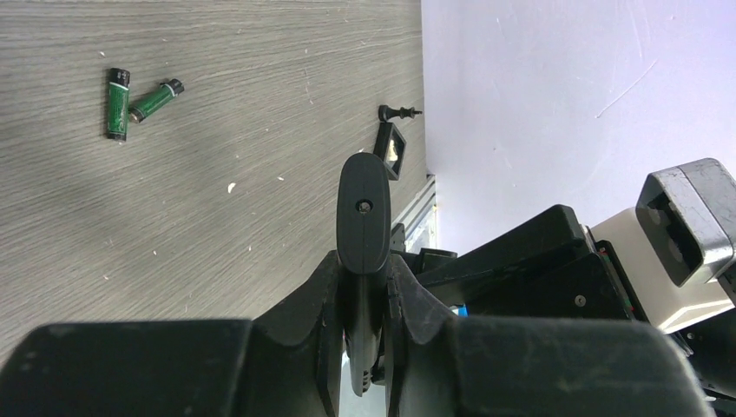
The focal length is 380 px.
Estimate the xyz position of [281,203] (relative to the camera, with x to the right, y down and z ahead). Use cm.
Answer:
(-8.9, -0.6, 38.5)

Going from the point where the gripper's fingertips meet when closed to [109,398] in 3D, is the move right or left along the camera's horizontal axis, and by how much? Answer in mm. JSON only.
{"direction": "left", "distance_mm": 18}

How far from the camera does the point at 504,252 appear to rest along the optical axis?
0.20 meters

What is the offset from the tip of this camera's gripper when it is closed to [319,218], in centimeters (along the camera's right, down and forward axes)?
(-5.5, -0.7, 30.2)

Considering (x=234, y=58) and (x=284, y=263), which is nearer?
(x=234, y=58)

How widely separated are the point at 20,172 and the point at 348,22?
0.38 meters

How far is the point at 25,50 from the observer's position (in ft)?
0.62

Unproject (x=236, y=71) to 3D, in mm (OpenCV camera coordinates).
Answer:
(-111, -116, 314)

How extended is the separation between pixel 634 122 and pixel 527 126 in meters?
0.17

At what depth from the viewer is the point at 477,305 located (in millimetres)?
236

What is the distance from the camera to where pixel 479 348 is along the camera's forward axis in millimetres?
32

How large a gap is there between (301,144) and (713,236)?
1.123 ft

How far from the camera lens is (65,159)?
0.691 ft

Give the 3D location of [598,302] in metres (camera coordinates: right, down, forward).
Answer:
(0.111, 0.045, 0.179)

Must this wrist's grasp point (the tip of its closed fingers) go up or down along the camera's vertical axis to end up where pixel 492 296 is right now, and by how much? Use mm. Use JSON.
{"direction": "down", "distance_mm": 35}

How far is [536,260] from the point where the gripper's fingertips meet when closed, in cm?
10.4

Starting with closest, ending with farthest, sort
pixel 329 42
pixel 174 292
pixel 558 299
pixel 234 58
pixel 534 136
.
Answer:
pixel 558 299
pixel 174 292
pixel 234 58
pixel 329 42
pixel 534 136

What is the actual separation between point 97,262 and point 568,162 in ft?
2.44

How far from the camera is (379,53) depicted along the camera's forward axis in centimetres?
54.4

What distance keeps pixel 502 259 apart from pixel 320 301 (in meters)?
0.14

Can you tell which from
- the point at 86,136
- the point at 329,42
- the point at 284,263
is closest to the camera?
the point at 86,136

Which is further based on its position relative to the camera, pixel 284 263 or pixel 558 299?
pixel 284 263

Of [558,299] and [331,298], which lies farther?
[558,299]

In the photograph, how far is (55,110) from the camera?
204 mm

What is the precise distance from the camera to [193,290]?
0.980 ft

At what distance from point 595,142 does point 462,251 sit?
0.36 meters

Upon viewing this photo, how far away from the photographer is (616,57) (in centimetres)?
61.1
